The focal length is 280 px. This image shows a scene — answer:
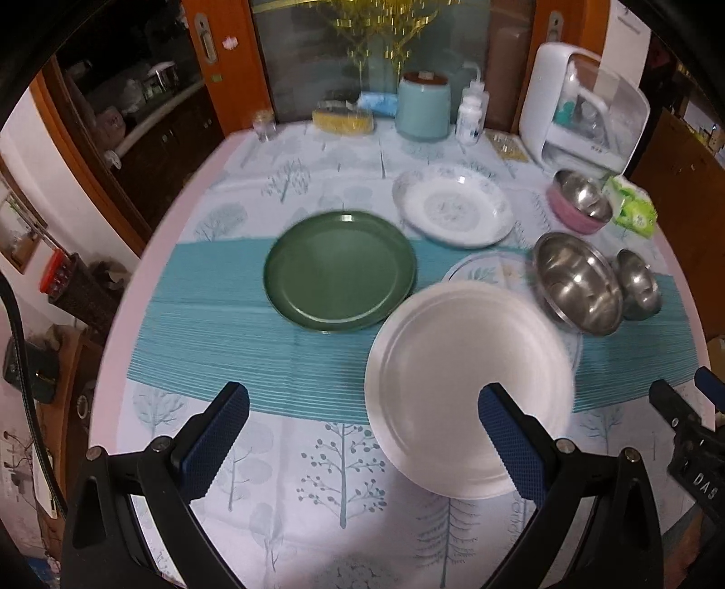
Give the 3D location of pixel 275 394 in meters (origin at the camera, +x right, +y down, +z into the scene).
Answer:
(-0.087, 0.089, 0.264)

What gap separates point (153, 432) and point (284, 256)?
0.914ft

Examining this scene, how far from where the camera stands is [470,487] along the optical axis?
0.642ft

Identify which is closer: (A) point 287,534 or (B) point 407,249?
(A) point 287,534

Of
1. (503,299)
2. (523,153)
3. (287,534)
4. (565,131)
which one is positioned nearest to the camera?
(287,534)

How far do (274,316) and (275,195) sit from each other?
221 millimetres

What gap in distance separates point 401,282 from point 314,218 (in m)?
0.145

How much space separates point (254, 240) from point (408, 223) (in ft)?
0.707

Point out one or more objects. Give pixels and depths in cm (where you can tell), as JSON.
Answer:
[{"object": "patterned plate", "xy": [494, 267], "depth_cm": 32.7}, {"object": "teal canister", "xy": [424, 107], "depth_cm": 41.4}, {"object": "white plate", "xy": [467, 385], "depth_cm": 25.9}, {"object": "large steel bowl", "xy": [578, 283], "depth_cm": 29.9}, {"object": "smaller steel bowl", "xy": [639, 283]}, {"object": "floral deep plate", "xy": [453, 206], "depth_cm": 37.9}]

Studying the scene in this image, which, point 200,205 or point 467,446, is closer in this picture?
point 467,446

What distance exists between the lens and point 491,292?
29.6cm

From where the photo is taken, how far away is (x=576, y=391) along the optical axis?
9.52 inches

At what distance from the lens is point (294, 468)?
0.228 meters

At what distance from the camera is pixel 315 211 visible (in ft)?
1.268

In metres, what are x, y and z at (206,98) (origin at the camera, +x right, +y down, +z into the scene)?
(-1.003, -1.359, 1.216)

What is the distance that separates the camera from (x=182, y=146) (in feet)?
3.769

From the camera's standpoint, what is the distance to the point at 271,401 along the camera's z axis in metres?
0.261

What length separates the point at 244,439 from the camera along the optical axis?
0.793 ft
